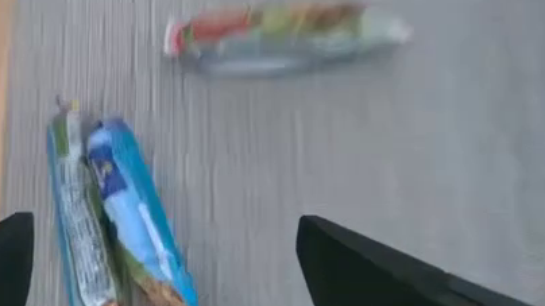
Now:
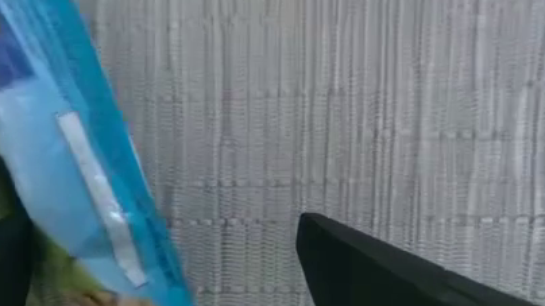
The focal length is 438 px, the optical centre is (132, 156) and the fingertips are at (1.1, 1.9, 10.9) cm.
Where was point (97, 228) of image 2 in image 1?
[152, 252]
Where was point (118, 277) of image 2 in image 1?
[160, 274]
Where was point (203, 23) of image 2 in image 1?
[200, 167]
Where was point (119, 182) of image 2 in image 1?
[162, 234]
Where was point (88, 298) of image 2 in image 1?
[147, 282]
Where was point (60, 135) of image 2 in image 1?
[138, 213]
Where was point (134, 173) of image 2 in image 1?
[168, 231]
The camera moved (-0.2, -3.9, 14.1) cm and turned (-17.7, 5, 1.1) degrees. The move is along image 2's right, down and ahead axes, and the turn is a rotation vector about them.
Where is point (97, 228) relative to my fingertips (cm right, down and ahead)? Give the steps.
In image 1: (152, 252)
Lens distortion: small
With the camera's turn undone = (152, 252) rotated by (17.7, -5, -1.1) degrees = (114, 115)
Parallax in y = 115 - 228 = -113 px
Pixels from centre = 115 - 156 = -41 px
Depth = (focal length * move down - pixels from centre * move ahead) / parallax = (438 * (-3.9) - (-41) * 14.1) / (-113) = (-1708.2 - (-578.1)) / (-113) = -1130.1 / (-113) = 10.0 cm
Right of the camera = (x - centre x) * depth / focal length = (97 - 132) * 10.0 / 438 = -0.8 cm
Down from the camera = (y - centre y) * depth / focal length = (228 - 156) * 10.0 / 438 = 1.6 cm
From the fingertips = (right, down, depth) - fingertips = (-0.8, 1.6, 10.0) - (1.1, 1.9, 10.9) = (-1.9, -0.3, -0.9) cm
Between the fingers? yes
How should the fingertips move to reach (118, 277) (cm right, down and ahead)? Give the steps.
In image 1: (160, 274)
Lens distortion: small
With the camera's turn undone = (160, 274) rotated by (17.7, -5, -1.1) degrees = (122, 136)
Parallax in y = 136 - 277 = -141 px
Pixels from centre = 136 - 156 = -20 px
Depth = (focal length * move down - pixels from centre * move ahead) / parallax = (438 * (-3.9) - (-20) * 14.1) / (-141) = (-1708.2 - (-282)) / (-141) = -1426.2 / (-141) = 10.1 cm
Right of the camera = (x - centre x) * depth / focal length = (118 - 132) * 10.1 / 438 = -0.3 cm
Down from the camera = (y - centre y) * depth / focal length = (277 - 156) * 10.1 / 438 = 2.8 cm
From the fingertips = (right, down, depth) - fingertips = (-0.3, 2.8, 10.1) - (1.1, 1.9, 10.9) = (-1.4, 0.9, -0.8) cm
Between the fingers? yes
